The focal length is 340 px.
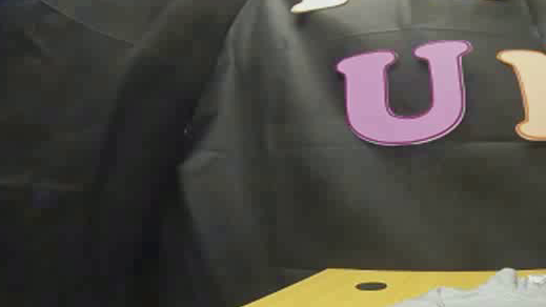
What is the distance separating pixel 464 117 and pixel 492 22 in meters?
0.336

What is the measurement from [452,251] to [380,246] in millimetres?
169

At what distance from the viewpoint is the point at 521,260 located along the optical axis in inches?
20.83

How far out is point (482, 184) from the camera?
0.619 meters

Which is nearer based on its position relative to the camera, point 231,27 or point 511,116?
point 511,116

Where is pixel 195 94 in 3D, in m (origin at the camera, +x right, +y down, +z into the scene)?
(-0.226, -0.189, 0.919)

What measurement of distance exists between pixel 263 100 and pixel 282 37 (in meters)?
0.223

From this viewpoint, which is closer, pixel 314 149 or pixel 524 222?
pixel 524 222

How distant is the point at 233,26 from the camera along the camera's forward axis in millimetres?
993

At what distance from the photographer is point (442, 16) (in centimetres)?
75.4

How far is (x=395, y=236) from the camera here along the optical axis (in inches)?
27.38

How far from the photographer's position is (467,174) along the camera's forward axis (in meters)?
0.642

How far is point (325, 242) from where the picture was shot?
753 mm

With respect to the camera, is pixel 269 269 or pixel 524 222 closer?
pixel 524 222

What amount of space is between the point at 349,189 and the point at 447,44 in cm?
47.9

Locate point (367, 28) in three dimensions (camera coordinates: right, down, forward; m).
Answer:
(0.222, -0.388, 0.829)

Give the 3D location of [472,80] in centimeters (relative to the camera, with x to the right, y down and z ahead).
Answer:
(44.3, -21.4, 66.9)

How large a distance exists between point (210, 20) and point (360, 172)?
673 mm

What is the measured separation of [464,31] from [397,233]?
614 mm

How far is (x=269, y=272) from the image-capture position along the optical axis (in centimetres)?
78.2

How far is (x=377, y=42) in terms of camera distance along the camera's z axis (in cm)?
80.4
